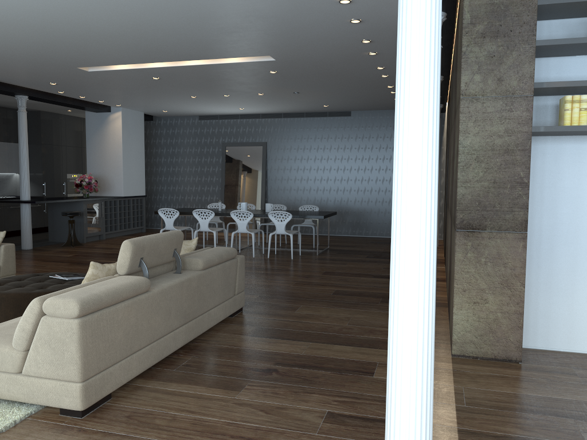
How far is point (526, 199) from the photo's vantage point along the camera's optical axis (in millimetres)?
3758

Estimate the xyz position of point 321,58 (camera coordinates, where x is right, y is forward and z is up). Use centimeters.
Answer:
(37, 680, 217)

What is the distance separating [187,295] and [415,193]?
8.75 feet

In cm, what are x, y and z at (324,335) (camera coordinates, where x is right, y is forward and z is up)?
(28, 452, -103)

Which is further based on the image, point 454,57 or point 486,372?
point 454,57

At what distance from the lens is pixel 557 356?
4023 millimetres

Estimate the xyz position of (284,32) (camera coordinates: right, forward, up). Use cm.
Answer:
(-10, 561, 207)

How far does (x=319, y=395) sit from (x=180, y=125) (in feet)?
36.6

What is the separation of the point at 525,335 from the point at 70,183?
12220mm

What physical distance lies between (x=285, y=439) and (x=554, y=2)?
11.3 feet

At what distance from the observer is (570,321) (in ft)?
13.5

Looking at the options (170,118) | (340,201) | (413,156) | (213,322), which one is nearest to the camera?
(413,156)

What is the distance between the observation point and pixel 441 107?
33.8 ft

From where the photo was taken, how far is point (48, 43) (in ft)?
20.1

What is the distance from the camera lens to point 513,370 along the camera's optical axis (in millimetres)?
3725

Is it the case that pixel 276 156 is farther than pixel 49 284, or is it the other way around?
pixel 276 156

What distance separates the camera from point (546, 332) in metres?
4.17

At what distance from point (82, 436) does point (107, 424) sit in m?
0.16

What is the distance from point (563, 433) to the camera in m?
2.80

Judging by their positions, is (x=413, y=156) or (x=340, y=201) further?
(x=340, y=201)

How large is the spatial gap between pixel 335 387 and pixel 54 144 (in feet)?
38.5

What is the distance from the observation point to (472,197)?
3862 mm

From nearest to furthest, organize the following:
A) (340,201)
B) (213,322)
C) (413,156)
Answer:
(413,156)
(213,322)
(340,201)
